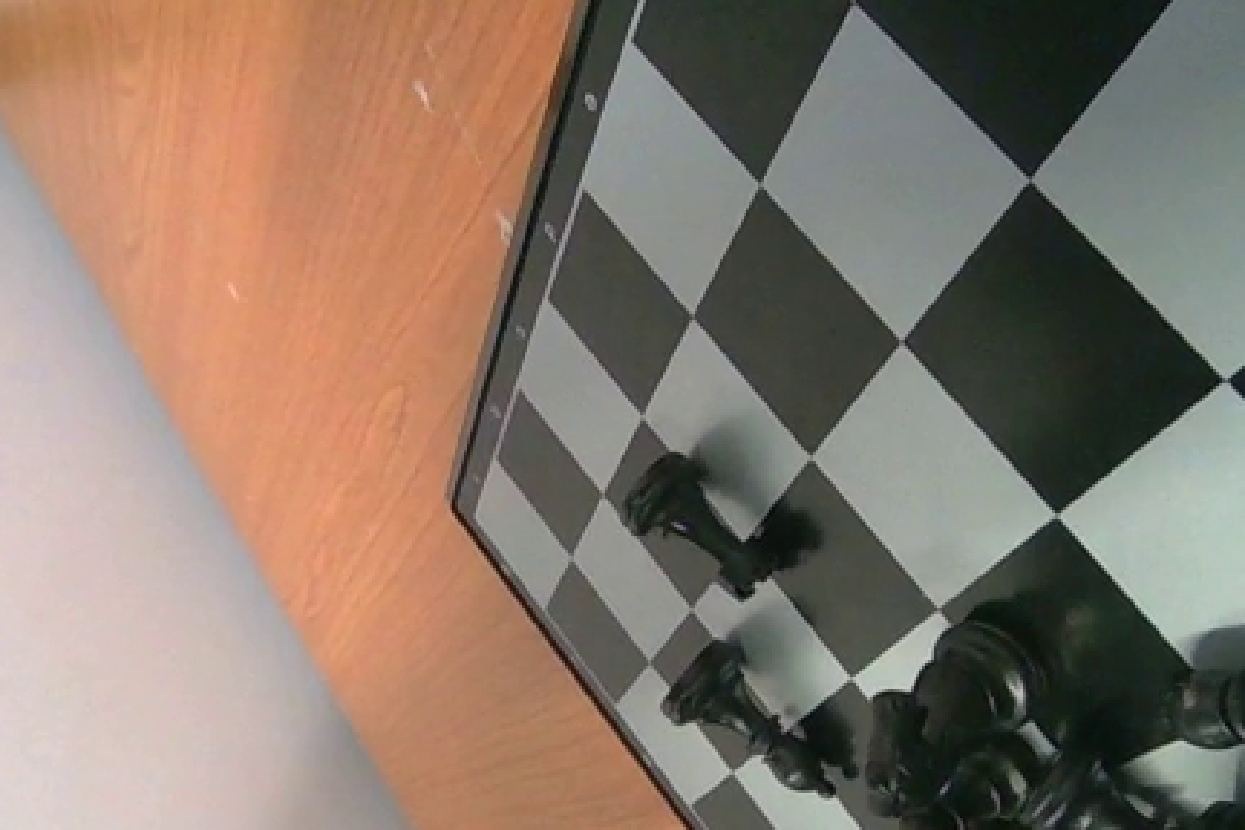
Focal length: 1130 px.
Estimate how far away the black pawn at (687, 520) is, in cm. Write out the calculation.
Actual span ≈ 2.8 cm
Opposite edges: (642, 475), (754, 587)
Apparent span = √((754 − 642)² + (587 − 475)²) = 158 px
Distance from the camera = focal length × actual span / apparent span = 1130 × 2.8 / 158 = 20.0 cm
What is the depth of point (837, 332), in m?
0.166
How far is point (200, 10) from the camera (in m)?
0.340
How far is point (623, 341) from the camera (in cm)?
21.2
